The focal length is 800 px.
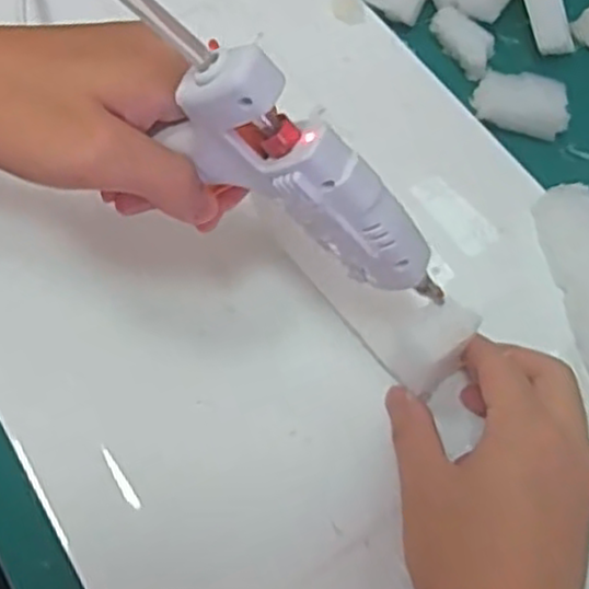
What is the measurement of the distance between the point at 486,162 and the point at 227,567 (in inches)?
9.72

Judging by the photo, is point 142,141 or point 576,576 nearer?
point 142,141

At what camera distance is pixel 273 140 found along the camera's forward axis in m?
0.269

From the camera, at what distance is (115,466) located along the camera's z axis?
367mm

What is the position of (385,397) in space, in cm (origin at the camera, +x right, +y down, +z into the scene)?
(4.2, 4.6, 37.9)

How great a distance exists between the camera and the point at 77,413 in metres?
0.374

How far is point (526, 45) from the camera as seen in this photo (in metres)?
0.503

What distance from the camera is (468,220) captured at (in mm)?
439

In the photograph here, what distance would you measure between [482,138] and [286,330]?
6.35 inches

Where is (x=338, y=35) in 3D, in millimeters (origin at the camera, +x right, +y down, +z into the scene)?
(27, -159, 479)

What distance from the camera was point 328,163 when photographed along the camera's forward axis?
0.269m

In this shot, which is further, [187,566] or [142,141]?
[187,566]

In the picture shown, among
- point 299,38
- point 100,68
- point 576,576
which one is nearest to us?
point 100,68

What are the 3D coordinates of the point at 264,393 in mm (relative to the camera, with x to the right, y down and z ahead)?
(-14, 45, 381)

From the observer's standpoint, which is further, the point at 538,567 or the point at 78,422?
the point at 78,422

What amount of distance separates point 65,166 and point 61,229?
154mm

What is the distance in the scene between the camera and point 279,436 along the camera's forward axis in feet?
1.225

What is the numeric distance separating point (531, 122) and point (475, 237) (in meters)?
0.082

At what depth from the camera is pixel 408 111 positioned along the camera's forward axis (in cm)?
45.9

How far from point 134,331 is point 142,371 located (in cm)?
2.1

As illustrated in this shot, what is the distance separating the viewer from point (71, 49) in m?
0.275

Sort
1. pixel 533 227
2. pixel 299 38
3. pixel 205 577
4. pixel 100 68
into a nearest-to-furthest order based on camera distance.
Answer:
pixel 100 68 → pixel 205 577 → pixel 533 227 → pixel 299 38

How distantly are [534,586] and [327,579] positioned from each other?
0.300 ft
